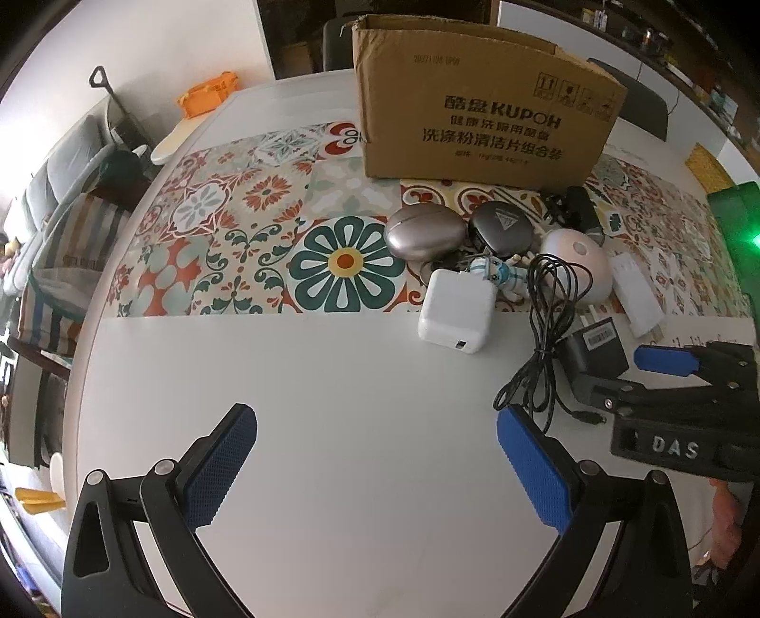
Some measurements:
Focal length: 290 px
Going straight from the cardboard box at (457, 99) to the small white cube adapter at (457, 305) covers 157 millimetres.
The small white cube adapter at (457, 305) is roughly 42 millimetres across.
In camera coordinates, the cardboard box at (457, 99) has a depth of 165 millimetres.
